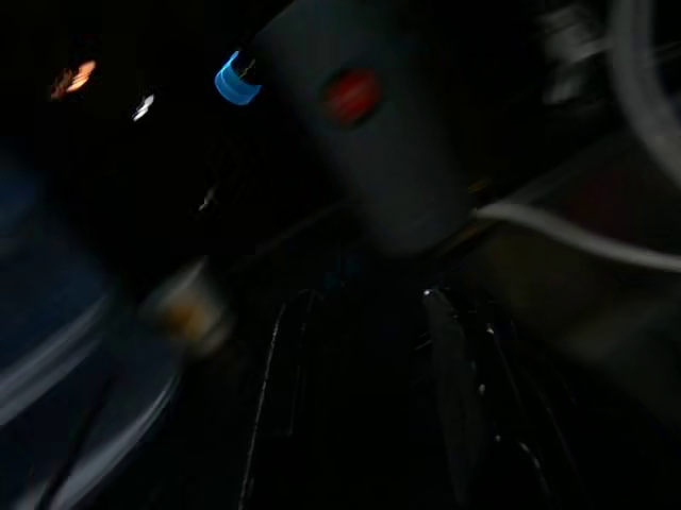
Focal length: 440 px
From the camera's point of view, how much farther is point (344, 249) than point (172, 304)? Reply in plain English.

Subtracting the depth of point (172, 304) from that of point (344, 249) gives 8.8 centimetres.

